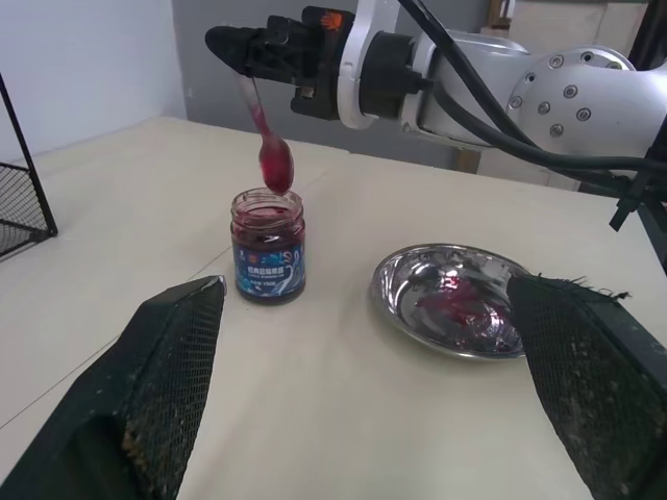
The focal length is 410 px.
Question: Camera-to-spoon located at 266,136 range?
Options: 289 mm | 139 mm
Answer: 289 mm

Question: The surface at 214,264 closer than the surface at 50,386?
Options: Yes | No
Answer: No

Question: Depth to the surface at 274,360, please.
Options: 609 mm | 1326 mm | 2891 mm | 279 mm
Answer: 279 mm

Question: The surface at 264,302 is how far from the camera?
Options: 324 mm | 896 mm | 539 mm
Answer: 324 mm

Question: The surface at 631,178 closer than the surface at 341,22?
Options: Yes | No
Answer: Yes

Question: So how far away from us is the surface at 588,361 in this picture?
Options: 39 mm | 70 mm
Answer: 70 mm

